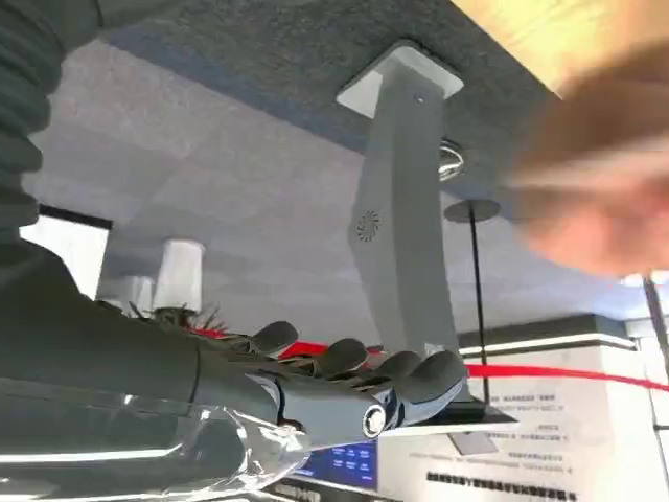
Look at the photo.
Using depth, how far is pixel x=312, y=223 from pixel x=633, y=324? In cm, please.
449.0
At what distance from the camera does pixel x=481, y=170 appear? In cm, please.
199.8
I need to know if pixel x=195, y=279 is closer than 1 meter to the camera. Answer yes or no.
No
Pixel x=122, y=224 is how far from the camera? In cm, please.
253.3
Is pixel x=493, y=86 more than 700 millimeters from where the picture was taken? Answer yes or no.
Yes
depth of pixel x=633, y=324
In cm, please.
509.5
